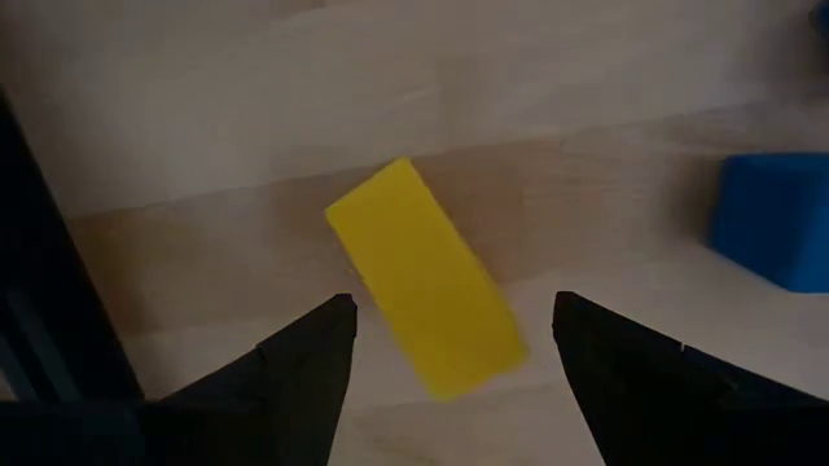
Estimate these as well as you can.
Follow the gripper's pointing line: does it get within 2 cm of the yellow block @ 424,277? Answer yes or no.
Yes
